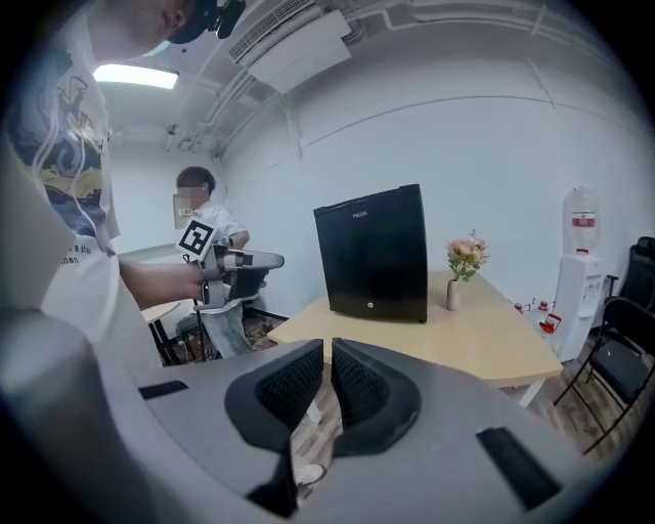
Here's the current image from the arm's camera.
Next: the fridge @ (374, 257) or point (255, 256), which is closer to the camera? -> point (255, 256)
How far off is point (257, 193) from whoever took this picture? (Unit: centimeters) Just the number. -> 191.2
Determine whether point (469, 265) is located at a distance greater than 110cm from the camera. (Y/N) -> N
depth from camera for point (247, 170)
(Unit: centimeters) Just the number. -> 194.6
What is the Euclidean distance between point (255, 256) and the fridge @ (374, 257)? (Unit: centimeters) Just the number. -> 40.1
